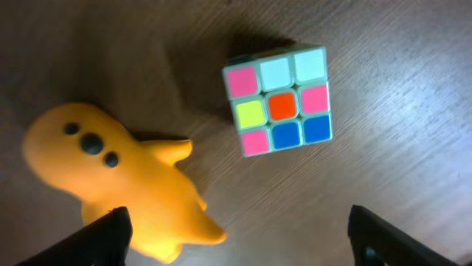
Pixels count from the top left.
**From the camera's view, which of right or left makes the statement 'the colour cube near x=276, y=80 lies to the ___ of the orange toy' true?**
right

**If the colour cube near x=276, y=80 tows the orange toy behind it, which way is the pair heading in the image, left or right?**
right

